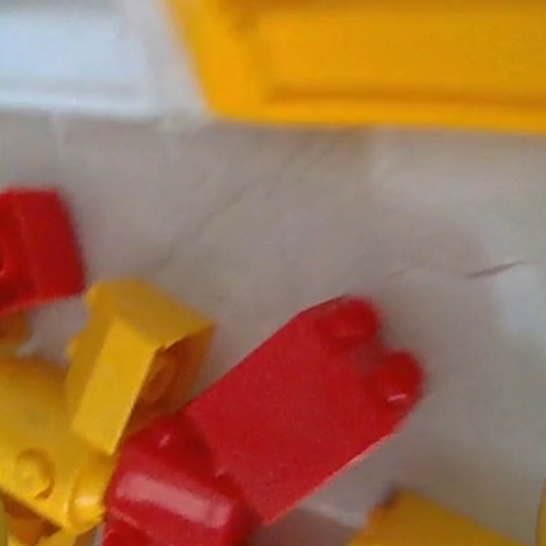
Operator: If a tool must reach the small red studded plastic brick at pixel column 167, row 492 from the side facing the red lego at pixel column 322, row 389, is that right or left, from the camera's view?
1. left 2. right
Robot: 2
Operator: If a laser pointer's dot moved from the red lego at pixel column 322, row 389 to the small red studded plastic brick at pixel column 167, row 492 on a screen displaying this picture, would it travel right or left?
1. left 2. right
Robot: 1
